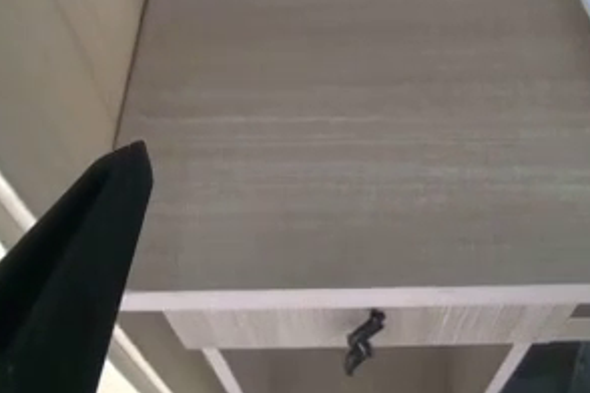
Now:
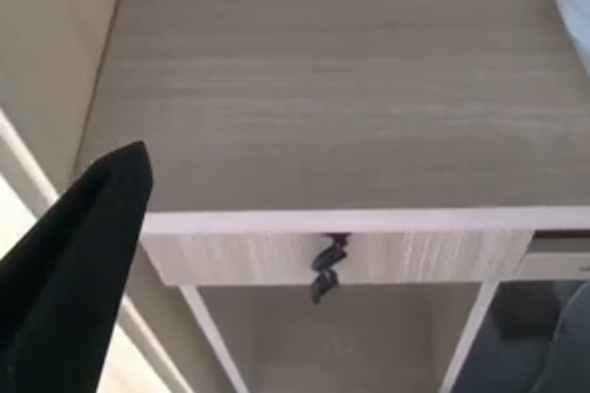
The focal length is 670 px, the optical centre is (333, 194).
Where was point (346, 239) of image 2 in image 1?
[384, 314]
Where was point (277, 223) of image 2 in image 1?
[311, 301]
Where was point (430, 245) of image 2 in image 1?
[468, 313]
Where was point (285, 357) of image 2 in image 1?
out of view
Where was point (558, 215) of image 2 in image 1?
out of view
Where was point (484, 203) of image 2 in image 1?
[533, 281]
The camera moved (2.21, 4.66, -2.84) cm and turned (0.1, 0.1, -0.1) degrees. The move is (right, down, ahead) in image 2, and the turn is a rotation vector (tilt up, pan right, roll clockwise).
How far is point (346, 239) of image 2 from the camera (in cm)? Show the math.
In image 1: (384, 314)
Lens distortion: small
Corrected for the turn = (384, 314) rotated by (-0.1, -0.1, 0.1) degrees = (383, 315)
Parallax in y = 315 - 239 = 76 px
Pixels from centre = 315 - 194 = 121 px
Depth = (focal length * move down - pixels from centre * move ahead) / parallax = (670 * 4.66 - 121 * (-2.84)) / 76 = (3122.2 - (-343.64)) / 76 = 3465.84 / 76 = 45.6 cm
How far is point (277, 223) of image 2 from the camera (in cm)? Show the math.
In image 1: (311, 301)
Lens distortion: small
Corrected for the turn = (311, 301) rotated by (-0.1, -0.1, 0.1) degrees = (310, 302)
Parallax in y = 302 - 223 = 79 px
Pixels from centre = 302 - 194 = 108 px
Depth = (focal length * move down - pixels from centre * move ahead) / parallax = (670 * 4.66 - 108 * (-2.84)) / 79 = (3122.2 - (-306.72)) / 79 = 3428.92 / 79 = 43.4 cm
